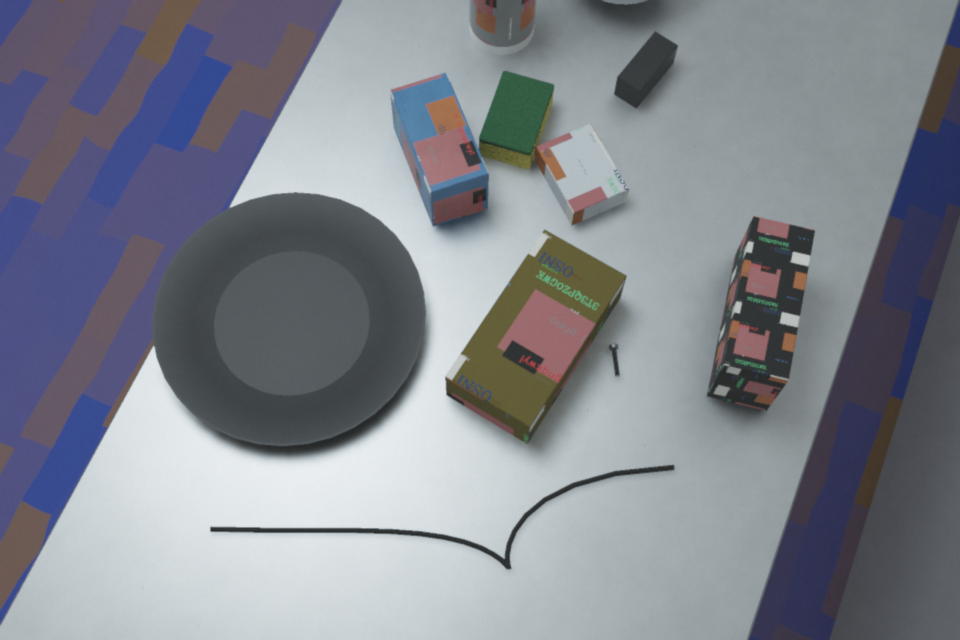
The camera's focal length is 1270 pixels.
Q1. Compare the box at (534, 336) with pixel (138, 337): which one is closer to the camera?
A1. box at (534, 336)

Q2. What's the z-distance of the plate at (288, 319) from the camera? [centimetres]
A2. 124

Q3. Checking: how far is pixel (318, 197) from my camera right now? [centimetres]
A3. 127

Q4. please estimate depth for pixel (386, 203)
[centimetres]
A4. 130

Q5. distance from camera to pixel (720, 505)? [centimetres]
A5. 118

